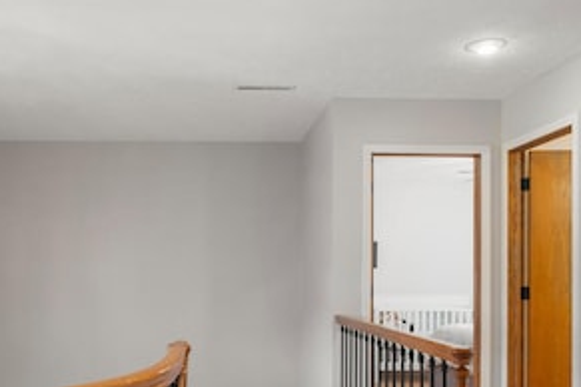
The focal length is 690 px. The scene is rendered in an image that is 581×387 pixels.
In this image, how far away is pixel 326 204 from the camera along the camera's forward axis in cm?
518

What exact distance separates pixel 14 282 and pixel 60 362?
907mm

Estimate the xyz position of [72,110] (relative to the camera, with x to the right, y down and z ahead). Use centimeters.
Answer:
(-173, -65, 541)

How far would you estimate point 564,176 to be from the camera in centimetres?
508

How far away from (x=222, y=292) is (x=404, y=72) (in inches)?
125

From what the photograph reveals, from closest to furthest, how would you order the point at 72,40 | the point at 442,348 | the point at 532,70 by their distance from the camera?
the point at 442,348 → the point at 72,40 → the point at 532,70

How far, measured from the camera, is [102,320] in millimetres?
6561

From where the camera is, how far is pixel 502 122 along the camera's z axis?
5259mm

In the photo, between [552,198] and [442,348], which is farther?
[552,198]

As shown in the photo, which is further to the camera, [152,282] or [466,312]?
[466,312]

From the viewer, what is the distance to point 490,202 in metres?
5.17

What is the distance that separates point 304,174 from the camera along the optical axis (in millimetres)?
6590

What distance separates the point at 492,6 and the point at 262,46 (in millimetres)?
1193

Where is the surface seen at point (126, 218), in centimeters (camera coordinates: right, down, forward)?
(-163, 25, 671)

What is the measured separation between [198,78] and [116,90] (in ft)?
2.18

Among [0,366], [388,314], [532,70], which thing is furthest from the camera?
[388,314]

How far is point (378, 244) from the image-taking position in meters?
9.96

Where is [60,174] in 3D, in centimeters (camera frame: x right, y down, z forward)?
(-227, -19, 665)

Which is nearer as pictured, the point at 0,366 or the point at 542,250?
the point at 542,250

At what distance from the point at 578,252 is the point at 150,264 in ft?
13.1

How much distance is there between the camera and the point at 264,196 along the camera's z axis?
6969 millimetres

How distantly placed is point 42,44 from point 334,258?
2.39 m

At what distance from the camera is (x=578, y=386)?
4.02 m
